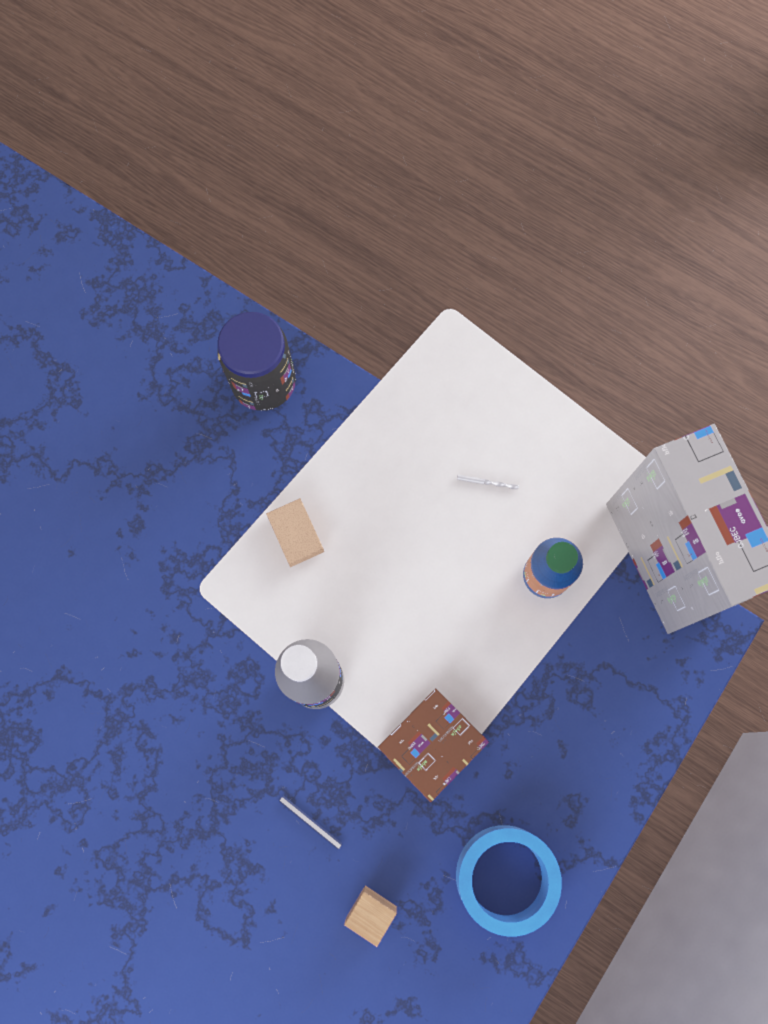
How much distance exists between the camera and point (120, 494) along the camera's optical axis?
1.173 m

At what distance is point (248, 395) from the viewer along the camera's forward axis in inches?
44.94

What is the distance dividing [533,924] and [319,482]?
511mm

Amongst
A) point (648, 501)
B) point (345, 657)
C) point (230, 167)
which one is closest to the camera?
point (648, 501)

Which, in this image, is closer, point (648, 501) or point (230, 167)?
point (648, 501)

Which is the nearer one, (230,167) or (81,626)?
(81,626)

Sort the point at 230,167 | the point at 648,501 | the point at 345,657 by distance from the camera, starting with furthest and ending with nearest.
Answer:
the point at 230,167 → the point at 345,657 → the point at 648,501

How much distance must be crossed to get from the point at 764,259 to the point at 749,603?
2.114 feet

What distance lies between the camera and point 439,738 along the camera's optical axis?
1.085 meters

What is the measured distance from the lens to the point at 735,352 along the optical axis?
189.6 cm

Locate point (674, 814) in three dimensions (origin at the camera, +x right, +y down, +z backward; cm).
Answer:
(47.6, 49.5, -171.6)

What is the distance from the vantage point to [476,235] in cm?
195.1

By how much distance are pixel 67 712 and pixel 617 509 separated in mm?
629

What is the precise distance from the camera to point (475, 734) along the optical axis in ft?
3.562

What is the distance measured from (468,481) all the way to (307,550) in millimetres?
196

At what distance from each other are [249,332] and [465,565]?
0.342 meters

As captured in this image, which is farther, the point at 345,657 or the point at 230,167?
the point at 230,167

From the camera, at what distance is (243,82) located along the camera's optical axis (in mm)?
2026

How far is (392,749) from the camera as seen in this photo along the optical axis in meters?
1.083

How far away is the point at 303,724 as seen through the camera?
1.115 meters

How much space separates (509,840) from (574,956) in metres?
0.755

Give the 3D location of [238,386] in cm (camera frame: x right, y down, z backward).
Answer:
(-15.6, -13.4, -112.2)

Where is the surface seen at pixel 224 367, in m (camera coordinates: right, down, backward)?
(-0.168, -0.152, -1.101)
